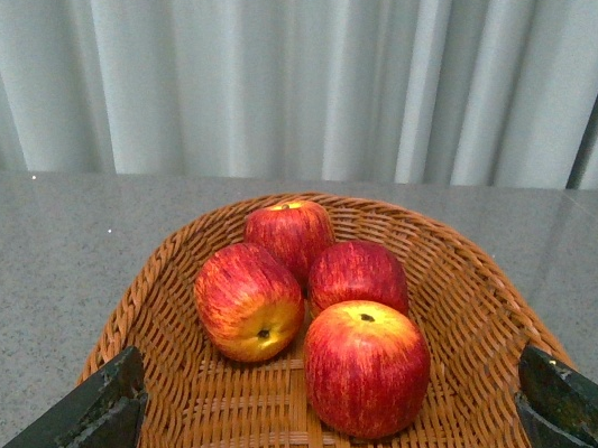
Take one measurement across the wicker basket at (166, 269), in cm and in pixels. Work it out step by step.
Actual size ≈ 23.6 cm
Edge pixels: (89, 356), (567, 356)
Size in pixels = 567 - 89 = 478 px
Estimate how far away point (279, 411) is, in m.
0.26
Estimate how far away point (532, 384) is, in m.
0.09
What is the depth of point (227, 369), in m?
0.29
